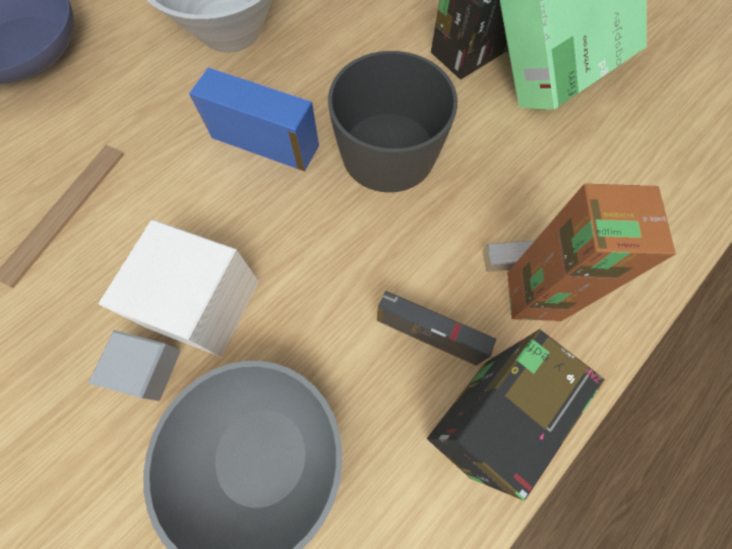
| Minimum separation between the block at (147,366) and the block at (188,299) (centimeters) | 0.5 |
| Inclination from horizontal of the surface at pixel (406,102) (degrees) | 83 |
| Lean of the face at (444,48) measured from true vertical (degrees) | 0 |
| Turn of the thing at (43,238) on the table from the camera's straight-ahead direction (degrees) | 26 |
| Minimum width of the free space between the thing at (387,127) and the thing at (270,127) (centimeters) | 1.2 |
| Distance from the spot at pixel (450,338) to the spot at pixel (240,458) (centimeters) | 13.5 |
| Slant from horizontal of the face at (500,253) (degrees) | 0 |
